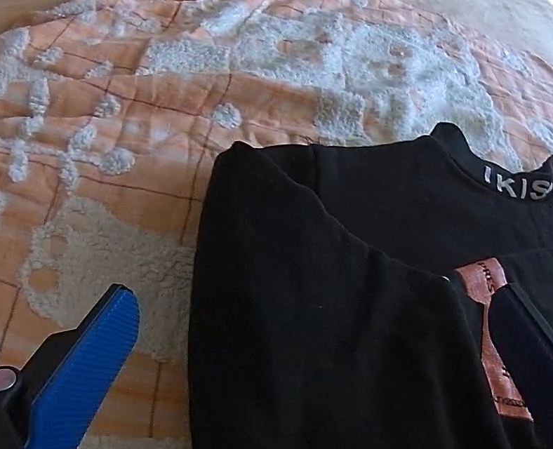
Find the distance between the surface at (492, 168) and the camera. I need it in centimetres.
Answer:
32.0
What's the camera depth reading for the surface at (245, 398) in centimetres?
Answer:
17.6
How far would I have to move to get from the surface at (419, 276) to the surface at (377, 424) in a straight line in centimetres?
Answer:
8.2
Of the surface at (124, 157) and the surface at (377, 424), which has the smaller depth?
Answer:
surface at (377, 424)
